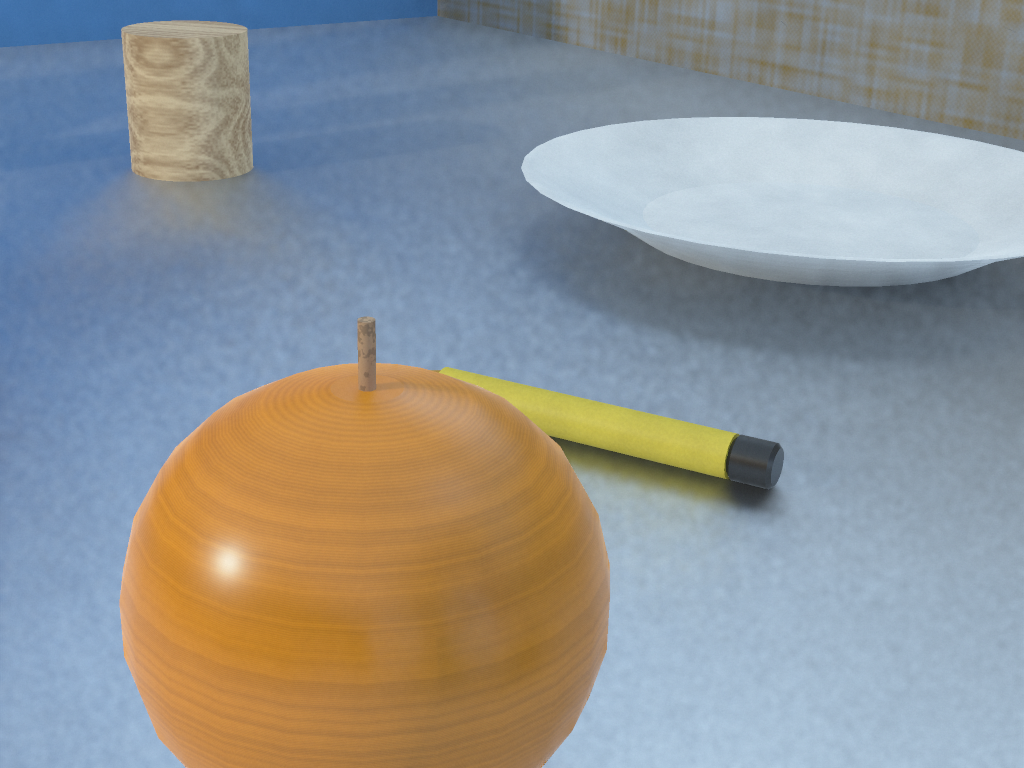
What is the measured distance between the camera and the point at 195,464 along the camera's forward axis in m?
0.190

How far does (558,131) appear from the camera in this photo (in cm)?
67.7

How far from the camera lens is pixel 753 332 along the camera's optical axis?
0.418 m

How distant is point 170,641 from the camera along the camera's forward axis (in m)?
0.181

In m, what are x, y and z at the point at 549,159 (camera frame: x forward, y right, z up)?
(0.534, 0.014, 0.086)

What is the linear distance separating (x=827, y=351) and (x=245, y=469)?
10.04 inches

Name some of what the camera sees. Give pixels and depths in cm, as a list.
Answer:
- plate [795,196]: 55.5 cm
- pen [640,432]: 32.7 cm

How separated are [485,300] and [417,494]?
262 mm

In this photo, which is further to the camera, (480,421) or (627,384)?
(627,384)

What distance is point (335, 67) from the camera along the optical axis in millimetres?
828

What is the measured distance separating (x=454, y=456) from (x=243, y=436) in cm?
2.9

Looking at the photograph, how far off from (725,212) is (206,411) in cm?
24.8

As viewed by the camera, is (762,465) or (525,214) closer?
(762,465)

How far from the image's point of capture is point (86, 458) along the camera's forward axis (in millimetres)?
325

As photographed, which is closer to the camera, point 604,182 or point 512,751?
point 512,751

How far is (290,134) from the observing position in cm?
65.4

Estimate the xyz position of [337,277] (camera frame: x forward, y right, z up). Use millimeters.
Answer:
(456, -57, 35)

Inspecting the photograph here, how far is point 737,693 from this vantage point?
244mm
